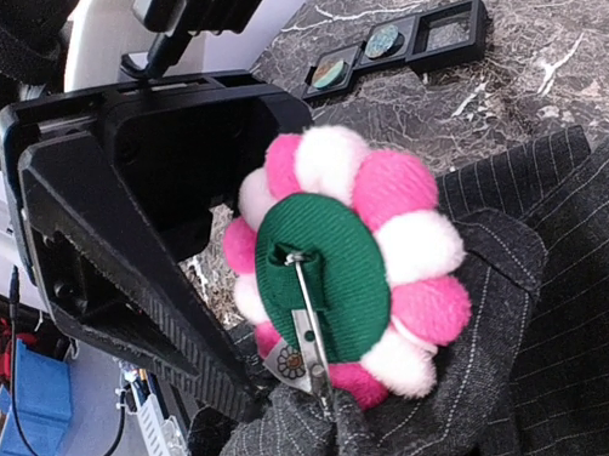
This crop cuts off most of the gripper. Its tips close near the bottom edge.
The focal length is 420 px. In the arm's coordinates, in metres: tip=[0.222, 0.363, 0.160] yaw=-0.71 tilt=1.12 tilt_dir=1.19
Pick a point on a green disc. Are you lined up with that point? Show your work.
Green disc: pixel (313, 226)
Spot straight below the gripper: (510, 439)
Offset right in the picture ≈ 0.004 m
Offset up in the picture ≈ 0.046 m
Picture right, in the arm's axes = (cos(yaw), sin(yaw)) = (cos(-0.71), sin(-0.71)) = (0.758, -0.652)
Picture up, in the arm's axes = (-sin(yaw), cos(yaw)) = (0.652, 0.758)
Move = offset right × picture right + offset up × picture up = 0.004 × (0.758, -0.652) + 0.046 × (0.652, 0.758) = (0.033, 0.032) m
Target = tip + move = (0.222, 0.363) + (0.033, 0.032) = (0.255, 0.395) m
Distance to move = √(0.033² + 0.032²) = 0.046 m
Lined up (within 0.02 m)? 0.046 ≥ 0.02, so no
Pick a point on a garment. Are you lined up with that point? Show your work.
Garment: pixel (598, 381)
Spot straight below the gripper: (510, 439)
Offset right in the picture ≈ 0.054 m
Offset up in the picture ≈ 0.016 m
Picture right, in the arm's axes = (cos(yaw), sin(yaw)) = (cos(-0.71), sin(-0.71)) = (0.758, -0.652)
Picture up, in the arm's axes = (-sin(yaw), cos(yaw)) = (0.652, 0.758)
Move = offset right × picture right + offset up × picture up = 0.054 × (0.758, -0.652) + 0.016 × (0.652, 0.758) = (0.051, -0.023) m
Target = tip + move = (0.222, 0.363) + (0.051, -0.023) = (0.273, 0.340) m
Distance to move = √(0.051² + (-0.023)²) = 0.056 m
Lined up (within 0.02 m)? 0.056 ≥ 0.02, so no
